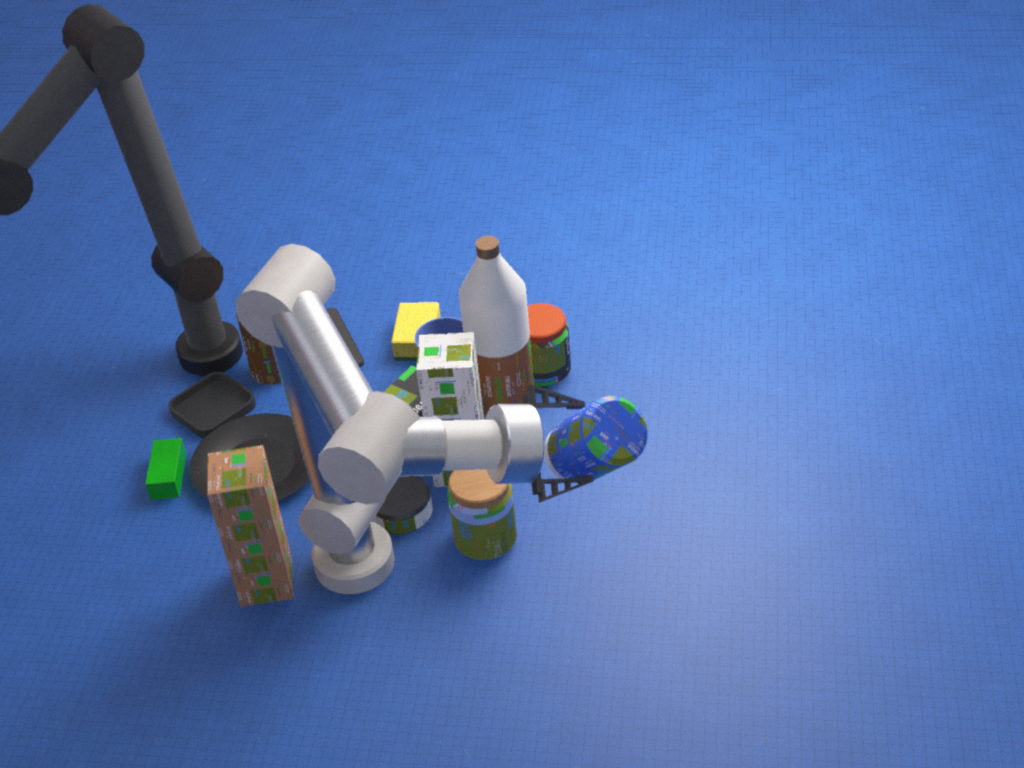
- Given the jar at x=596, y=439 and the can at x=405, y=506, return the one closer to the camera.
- Looking at the jar at x=596, y=439 and the can at x=405, y=506, what sits nearer the lens is the jar.
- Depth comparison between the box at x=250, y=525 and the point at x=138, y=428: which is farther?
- Comparing the point at x=138, y=428 and the box at x=250, y=525, the more distant object is the point at x=138, y=428.
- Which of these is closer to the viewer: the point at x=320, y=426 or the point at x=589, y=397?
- Looking at the point at x=320, y=426 and the point at x=589, y=397, what sits nearer the lens is the point at x=320, y=426.
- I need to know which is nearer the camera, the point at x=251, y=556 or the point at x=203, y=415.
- The nearer to the camera, of the point at x=251, y=556 and the point at x=203, y=415, is the point at x=251, y=556.
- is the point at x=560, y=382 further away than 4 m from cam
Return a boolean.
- false
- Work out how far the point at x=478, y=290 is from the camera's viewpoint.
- The camera is separated from the point at x=478, y=290 by 1.95 m.
